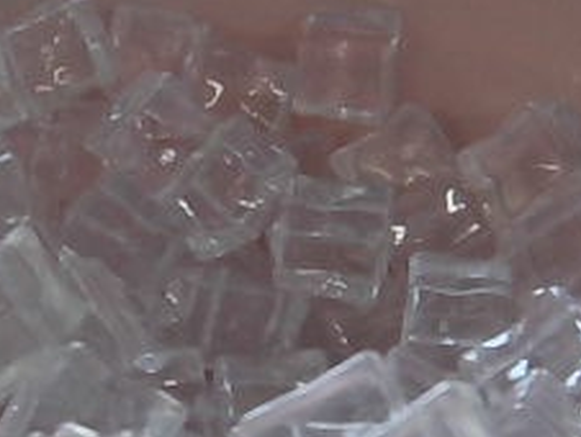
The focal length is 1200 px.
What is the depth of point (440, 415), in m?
0.179
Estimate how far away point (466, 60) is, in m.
0.278
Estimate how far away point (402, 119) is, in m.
0.276
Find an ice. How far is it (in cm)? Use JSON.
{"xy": [332, 235], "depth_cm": 25.7}
